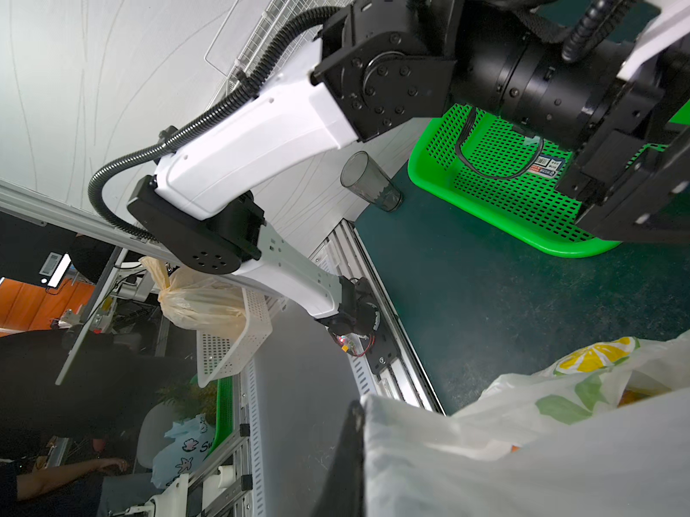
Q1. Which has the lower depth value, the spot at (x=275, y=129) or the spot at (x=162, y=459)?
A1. spot at (x=275, y=129)

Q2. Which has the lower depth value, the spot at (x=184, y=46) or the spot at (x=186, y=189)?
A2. spot at (x=186, y=189)

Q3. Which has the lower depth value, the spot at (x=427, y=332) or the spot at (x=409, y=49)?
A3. spot at (x=409, y=49)

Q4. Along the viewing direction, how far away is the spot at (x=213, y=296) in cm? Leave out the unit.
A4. 91.9

